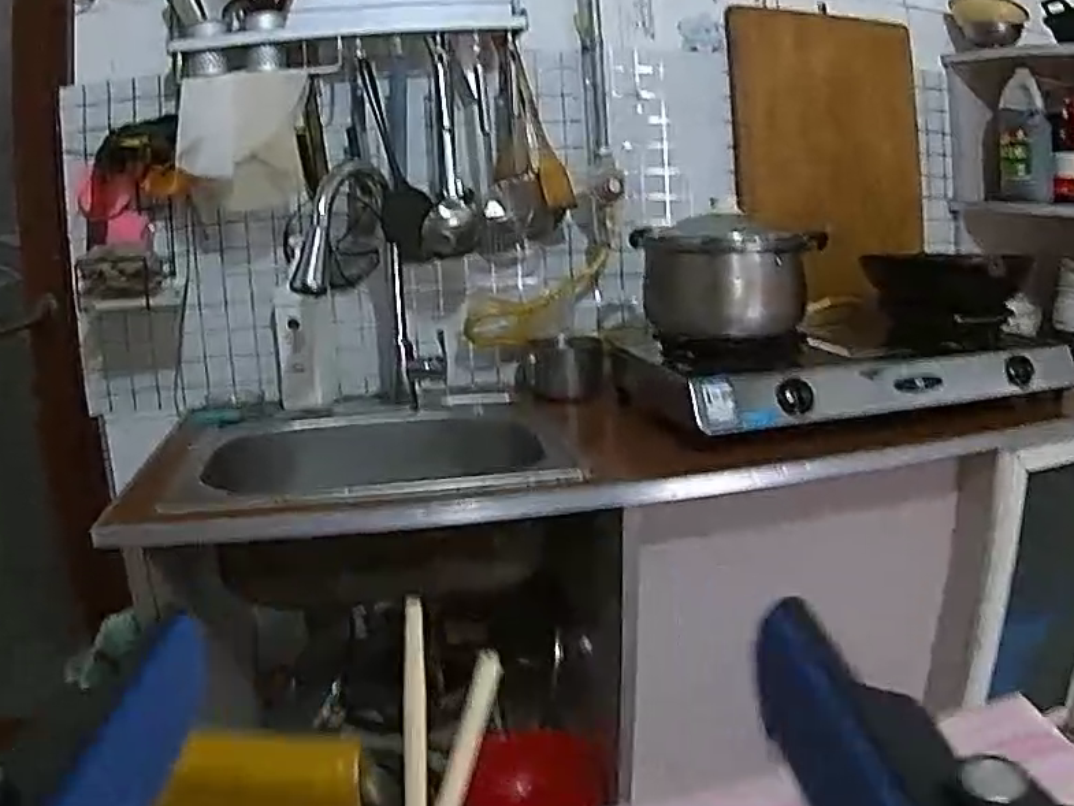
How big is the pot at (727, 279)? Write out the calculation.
Actual size ≈ 23.5 cm
Edge pixels: (643, 276), (805, 276)
Size in pixels = 805 − 643 = 162 px
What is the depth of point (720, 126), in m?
1.487
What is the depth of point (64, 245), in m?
1.377
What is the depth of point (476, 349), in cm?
143.0
